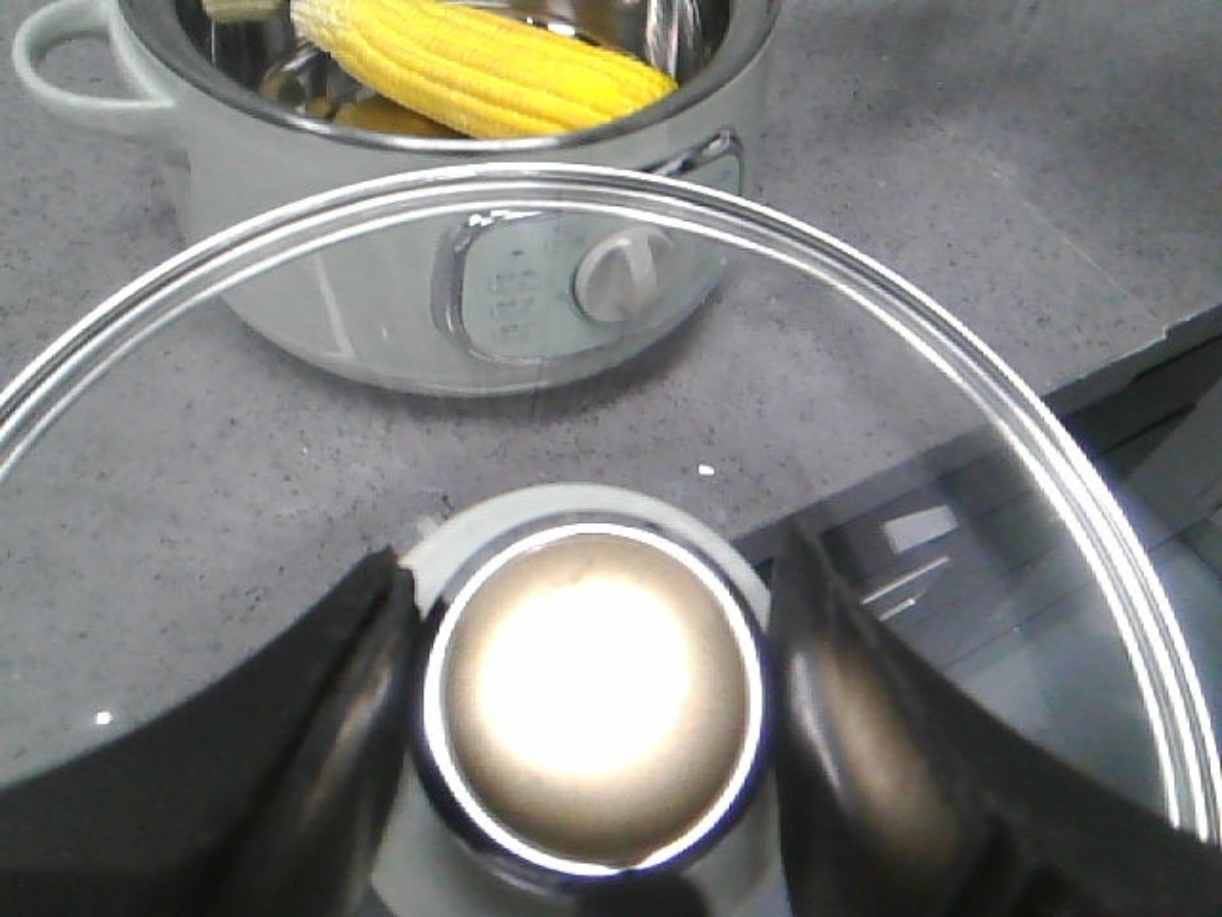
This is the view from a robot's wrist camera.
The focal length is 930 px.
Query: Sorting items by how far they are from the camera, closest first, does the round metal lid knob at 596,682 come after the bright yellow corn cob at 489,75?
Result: No.
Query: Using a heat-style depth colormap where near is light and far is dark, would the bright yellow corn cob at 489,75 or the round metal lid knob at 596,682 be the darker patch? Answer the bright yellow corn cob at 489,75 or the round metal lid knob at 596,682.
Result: The bright yellow corn cob.
